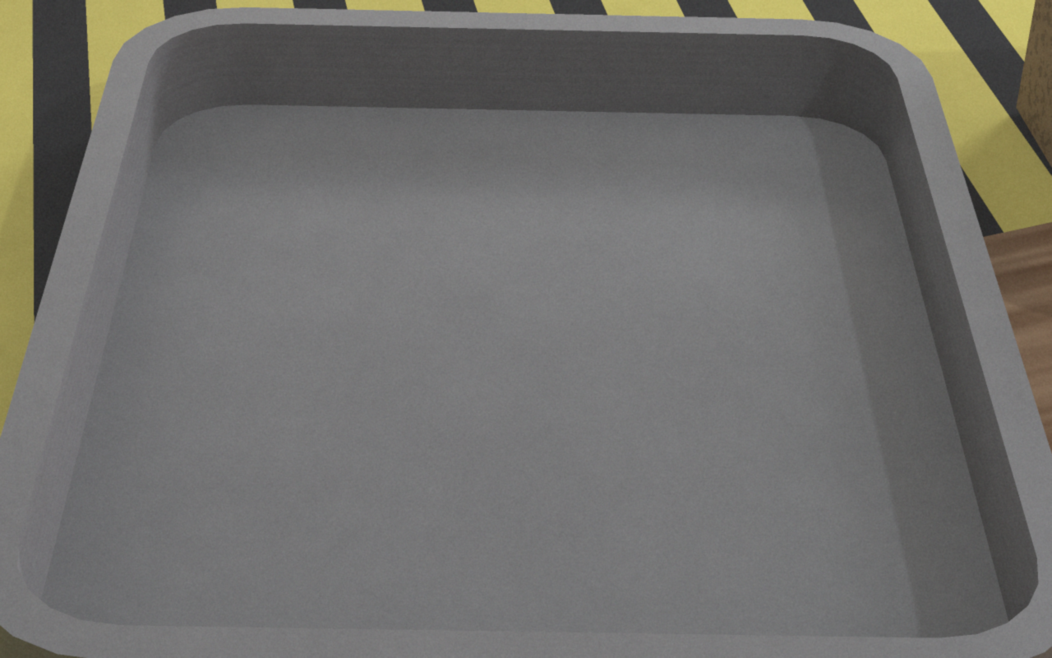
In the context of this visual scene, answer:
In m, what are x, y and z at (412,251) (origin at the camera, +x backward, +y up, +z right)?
(-0.446, 0.016, -0.023)

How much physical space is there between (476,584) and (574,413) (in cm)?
5.0

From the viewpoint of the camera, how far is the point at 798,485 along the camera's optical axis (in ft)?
1.276

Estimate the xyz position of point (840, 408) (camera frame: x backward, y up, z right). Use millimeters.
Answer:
(-408, -15, 58)

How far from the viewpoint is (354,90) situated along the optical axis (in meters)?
0.490

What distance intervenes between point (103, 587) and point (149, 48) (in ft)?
0.484

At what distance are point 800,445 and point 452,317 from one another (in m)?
0.073

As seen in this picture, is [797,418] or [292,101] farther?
[292,101]

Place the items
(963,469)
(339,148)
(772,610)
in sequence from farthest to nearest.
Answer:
(339,148), (963,469), (772,610)

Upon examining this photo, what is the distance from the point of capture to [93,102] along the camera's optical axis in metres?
0.497

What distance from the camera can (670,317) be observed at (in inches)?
16.92

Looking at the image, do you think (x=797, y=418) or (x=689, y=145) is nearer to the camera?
(x=797, y=418)

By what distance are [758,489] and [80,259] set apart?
12.9 cm

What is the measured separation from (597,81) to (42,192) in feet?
0.399

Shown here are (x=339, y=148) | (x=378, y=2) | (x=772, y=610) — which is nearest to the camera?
(x=772, y=610)

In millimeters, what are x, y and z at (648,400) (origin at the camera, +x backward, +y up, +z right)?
(-408, -13, 23)

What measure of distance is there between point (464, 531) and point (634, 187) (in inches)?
4.57

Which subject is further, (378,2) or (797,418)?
(378,2)

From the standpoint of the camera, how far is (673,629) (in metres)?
0.359

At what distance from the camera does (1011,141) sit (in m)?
0.494

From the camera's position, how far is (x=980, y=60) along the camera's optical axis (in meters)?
0.524

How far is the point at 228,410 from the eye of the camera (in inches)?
15.83

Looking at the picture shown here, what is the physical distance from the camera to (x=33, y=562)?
1.159 feet
